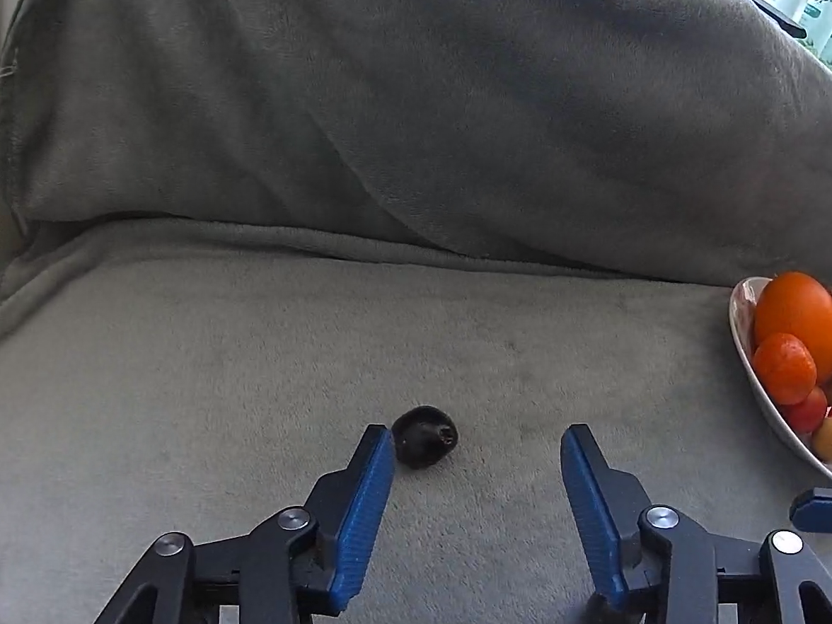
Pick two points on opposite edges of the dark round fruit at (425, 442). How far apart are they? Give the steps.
Physical span: about 2.1 cm
Endpoints: (408, 411), (437, 462)
Apparent span = sqrt((437 - 408)^2 + (462 - 411)^2) = 59 px
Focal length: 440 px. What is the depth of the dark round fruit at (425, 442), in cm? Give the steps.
Distance = focal length * physical span / apparent span = 440 * 2.1 / 59 = 15.7 cm
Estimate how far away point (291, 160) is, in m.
0.180
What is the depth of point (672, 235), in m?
0.257
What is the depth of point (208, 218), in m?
0.194
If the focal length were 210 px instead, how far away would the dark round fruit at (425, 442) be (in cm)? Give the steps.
Distance = focal length * physical span / apparent span = 210 * 2.1 / 59 = 7.5 cm
